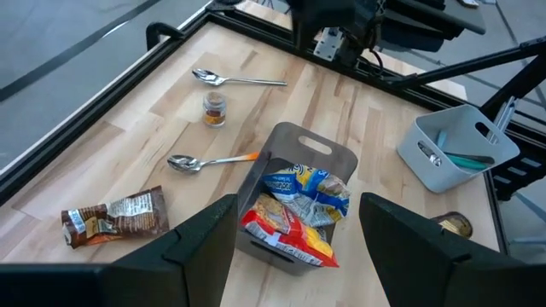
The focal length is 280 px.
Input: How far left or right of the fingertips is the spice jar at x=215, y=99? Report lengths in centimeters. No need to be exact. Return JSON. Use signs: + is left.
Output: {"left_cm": 11}
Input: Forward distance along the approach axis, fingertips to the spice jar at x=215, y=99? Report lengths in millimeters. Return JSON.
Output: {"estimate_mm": 373}
